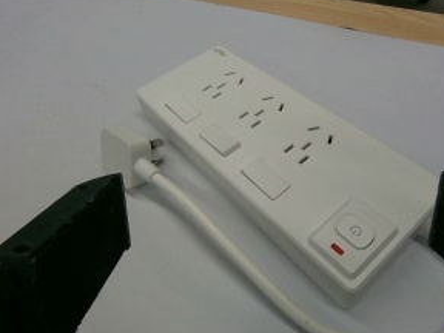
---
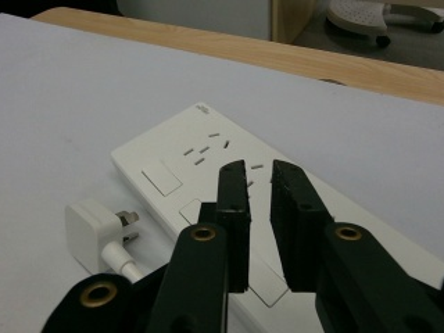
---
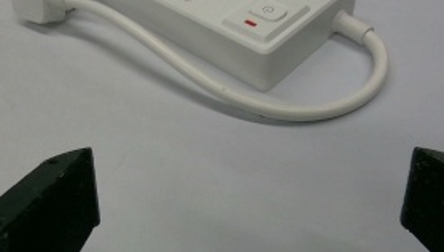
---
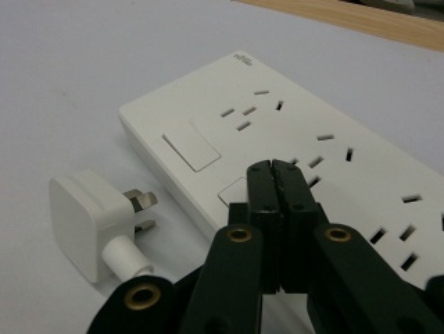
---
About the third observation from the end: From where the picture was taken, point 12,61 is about thirty-nine centimetres away.
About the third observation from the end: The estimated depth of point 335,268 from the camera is six centimetres.
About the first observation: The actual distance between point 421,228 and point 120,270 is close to seventeen centimetres.
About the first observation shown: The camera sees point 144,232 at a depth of twenty-two centimetres.
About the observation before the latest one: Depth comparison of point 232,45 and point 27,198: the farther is point 232,45.
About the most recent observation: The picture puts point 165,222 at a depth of fourteen centimetres.
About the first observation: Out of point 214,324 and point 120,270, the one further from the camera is point 120,270.
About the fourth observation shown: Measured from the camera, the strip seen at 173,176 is thirteen centimetres away.
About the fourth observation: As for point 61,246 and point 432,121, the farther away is point 432,121.
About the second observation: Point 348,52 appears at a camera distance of one hundred fifty-two centimetres.
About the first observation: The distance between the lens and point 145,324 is eighteen centimetres.
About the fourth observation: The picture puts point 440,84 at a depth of nineteen centimetres.
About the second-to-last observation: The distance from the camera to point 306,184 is fourteen centimetres.
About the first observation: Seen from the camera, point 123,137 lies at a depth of twenty-two centimetres.
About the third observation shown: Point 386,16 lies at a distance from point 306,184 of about thirteen centimetres.
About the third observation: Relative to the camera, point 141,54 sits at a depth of twenty centimetres.
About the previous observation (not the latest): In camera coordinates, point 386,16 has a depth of twenty-one centimetres.
